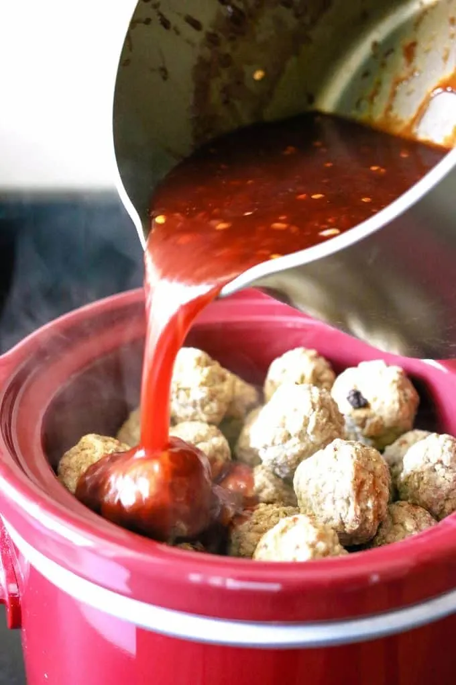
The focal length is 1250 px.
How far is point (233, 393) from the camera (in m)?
0.458
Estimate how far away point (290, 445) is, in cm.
41.1
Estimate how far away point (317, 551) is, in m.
0.352
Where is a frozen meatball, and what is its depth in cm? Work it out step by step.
Location: (345, 489)
Endpoints: (322, 449), (373, 537)
Size in pixels = √((373 - 322)² + (537 - 449)²) = 102 px
Real size ≈ 3.1 cm
Distance from the camera = focal length · real size / size in pixels = 1250 · 3.1 / 102 = 38.0 cm
